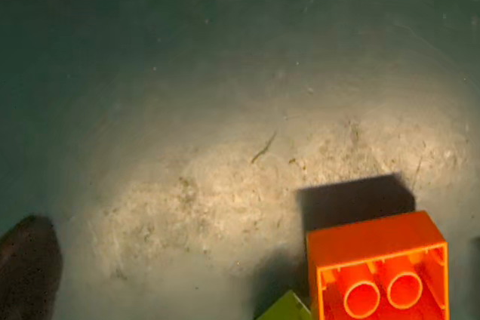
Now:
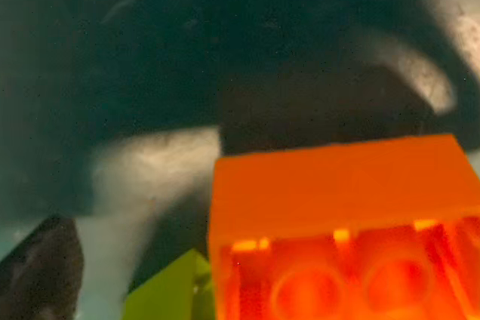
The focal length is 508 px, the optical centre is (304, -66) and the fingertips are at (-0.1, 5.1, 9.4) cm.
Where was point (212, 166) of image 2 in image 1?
[301, 237]
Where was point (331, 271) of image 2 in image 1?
[372, 283]
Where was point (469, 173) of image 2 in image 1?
[434, 227]
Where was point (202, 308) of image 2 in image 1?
out of view
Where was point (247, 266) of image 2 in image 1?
[330, 285]
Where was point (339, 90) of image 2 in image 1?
[365, 191]
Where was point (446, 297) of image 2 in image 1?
[427, 296]
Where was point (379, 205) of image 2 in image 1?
[392, 245]
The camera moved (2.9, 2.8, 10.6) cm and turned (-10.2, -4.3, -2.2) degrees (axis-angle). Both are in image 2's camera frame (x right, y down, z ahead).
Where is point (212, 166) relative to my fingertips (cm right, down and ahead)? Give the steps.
Same point in image 1: (301, 237)
Lens distortion: small
With the camera's turn undone = (301, 237) rotated by (10.2, 4.3, 2.2) degrees = (329, 126)
Shift in x = 329 - 212 = 117 px
Pixels from centre = 329 - 304 = 25 px
Depth = (focal length * move right - pixels from centre * move ahead) / shift = (508 * 2.9 - 25 * 10.6) / 117 = (1473.2 - 265) / 117 = 1208.2 / 117 = 10.3 cm
Right of the camera ~ -1.9 cm
Down from the camera ~ 4.3 cm
From the fingertips = (right, down, depth) - fingertips = (-1.9, 4.3, 10.3) - (-0.1, 5.1, 9.4) = (-1.8, -0.8, 0.9) cm
Between the fingers? maybe
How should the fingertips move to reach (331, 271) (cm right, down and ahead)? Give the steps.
Same point in image 1: (372, 283)
Lens distortion: small, but non-square pixels can throw off triangulation
Depth ~ 8.8 cm
Right of the camera ~ 0.5 cm
Down from the camera ~ 5.4 cm
From the fingertips = (right, down, depth) - fingertips = (0.5, 5.4, 8.8) - (-0.1, 5.1, 9.4) = (0.6, 0.3, -0.6) cm
Between the fingers? yes
